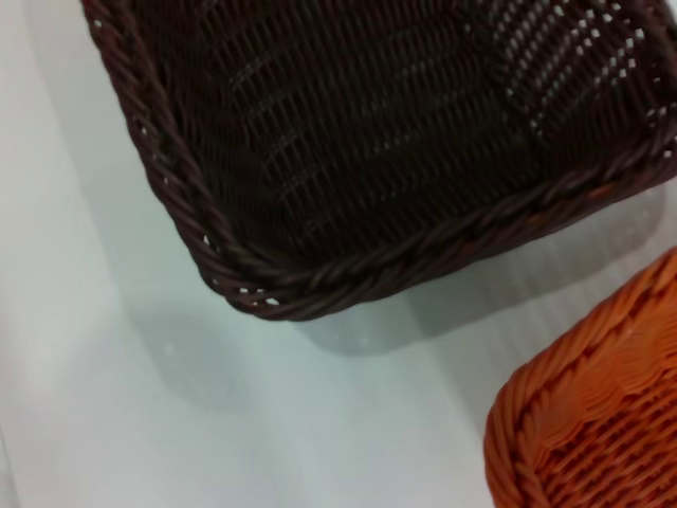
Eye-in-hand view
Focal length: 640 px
Operator: depth of the spot at (396,214)
I need it in centimetres. Leave out the unit.
Robot: 30.8
Operator: What's the distance from my viewpoint to the spot at (7,119) in centimetres? Leave out the unit.
Robot: 31.5
Operator: Roughly how far is the spot at (386,327) from the spot at (7,119) in the actual scene in centimetres? Leave out the unit.
Robot: 21.0
Operator: the depth at the spot at (386,327) in centimetres? Leave out the unit.
Robot: 29.9
Operator: What is the distance between the camera and the spot at (206,305) in centimetres? Leave out the unit.
Robot: 29.5
Operator: Can you tell how far the spot at (3,100) is from the camera in centimetres? Leave out the unit.
Robot: 31.8
Operator: What distance separates the spot at (14,168) from the camera in centimetres? Leave out the unit.
Robot: 30.7
Operator: Measure the straight-line distance from the spot at (3,100) to the spot at (396,214). I need it in centimetres. Leave out the unit.
Robot: 20.1
